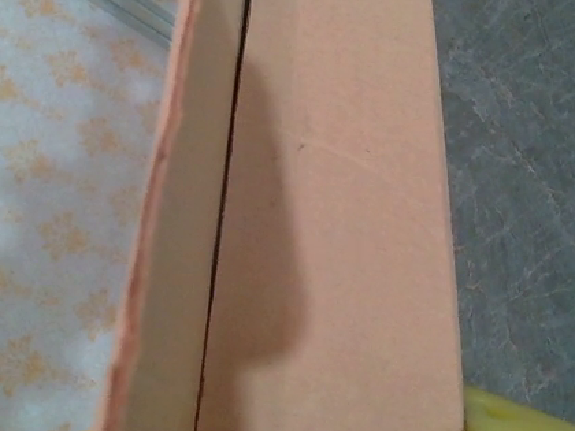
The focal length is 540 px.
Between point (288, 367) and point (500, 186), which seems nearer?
point (288, 367)

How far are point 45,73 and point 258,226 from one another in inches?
26.46

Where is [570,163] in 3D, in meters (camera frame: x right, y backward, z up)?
(0.171, -0.322, 0.031)

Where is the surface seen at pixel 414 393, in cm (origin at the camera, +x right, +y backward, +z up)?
(1.7, -7.1, -2.4)

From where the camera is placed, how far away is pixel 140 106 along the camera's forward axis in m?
0.731

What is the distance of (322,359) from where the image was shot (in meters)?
0.071

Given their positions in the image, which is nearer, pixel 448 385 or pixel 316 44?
pixel 448 385

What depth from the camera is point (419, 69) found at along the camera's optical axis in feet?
0.308

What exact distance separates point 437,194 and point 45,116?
0.644 meters

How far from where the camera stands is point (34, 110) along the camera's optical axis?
0.632 metres

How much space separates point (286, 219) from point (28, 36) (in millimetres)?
696

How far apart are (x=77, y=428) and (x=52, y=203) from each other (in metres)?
0.243

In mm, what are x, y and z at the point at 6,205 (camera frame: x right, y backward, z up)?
(-298, -573, 10)

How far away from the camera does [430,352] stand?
74 millimetres

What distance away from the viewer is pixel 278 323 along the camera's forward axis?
72mm

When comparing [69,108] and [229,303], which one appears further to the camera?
[69,108]

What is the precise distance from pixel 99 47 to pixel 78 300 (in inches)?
13.59

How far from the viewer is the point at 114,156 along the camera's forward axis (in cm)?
67.7

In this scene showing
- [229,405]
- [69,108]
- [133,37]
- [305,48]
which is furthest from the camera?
[133,37]

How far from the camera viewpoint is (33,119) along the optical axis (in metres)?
0.627

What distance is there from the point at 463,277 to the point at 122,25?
0.618 m

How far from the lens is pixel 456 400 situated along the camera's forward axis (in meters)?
0.071

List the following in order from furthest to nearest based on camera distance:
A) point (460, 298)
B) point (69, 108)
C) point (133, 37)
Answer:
1. point (133, 37)
2. point (69, 108)
3. point (460, 298)
